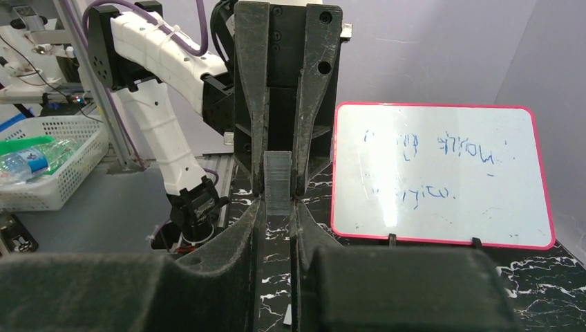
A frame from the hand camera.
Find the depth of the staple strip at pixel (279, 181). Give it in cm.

13.9 cm

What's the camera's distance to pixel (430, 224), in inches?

23.0 in

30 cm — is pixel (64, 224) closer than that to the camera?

no

